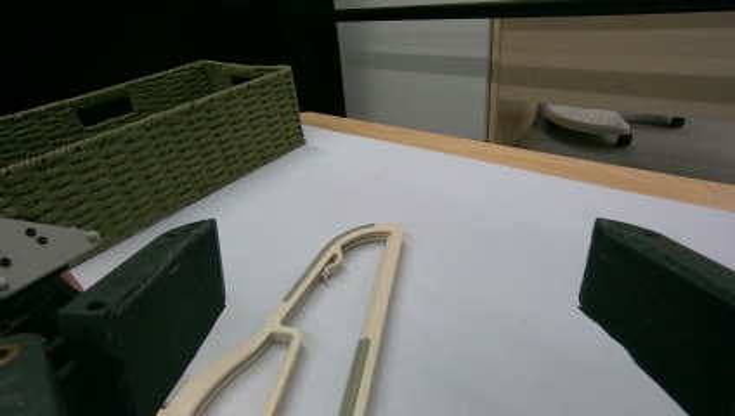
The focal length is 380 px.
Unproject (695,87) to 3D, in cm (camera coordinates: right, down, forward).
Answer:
(97.3, -35.5, 110.6)

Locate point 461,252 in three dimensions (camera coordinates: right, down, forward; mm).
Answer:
(88, 42, 351)

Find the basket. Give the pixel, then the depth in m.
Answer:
(156, 148), 0.438 m

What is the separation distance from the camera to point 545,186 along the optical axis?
1.386 ft

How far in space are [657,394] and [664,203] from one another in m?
0.221

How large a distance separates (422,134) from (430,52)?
106.6 cm

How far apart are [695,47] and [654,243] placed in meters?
1.398

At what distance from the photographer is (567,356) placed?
251 mm

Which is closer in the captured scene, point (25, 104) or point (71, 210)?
point (71, 210)

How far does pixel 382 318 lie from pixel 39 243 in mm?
221

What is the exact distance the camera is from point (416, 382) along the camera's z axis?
0.819 ft

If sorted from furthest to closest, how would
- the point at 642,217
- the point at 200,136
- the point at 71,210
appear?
the point at 200,136 > the point at 71,210 > the point at 642,217

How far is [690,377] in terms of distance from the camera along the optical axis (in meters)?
0.069

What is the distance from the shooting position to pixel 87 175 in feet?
1.290

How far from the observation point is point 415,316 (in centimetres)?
29.5

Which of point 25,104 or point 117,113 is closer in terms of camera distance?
point 117,113

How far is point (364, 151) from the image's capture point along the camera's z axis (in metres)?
0.560

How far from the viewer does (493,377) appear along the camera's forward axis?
24.5 centimetres

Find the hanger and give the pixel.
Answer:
(390,260)
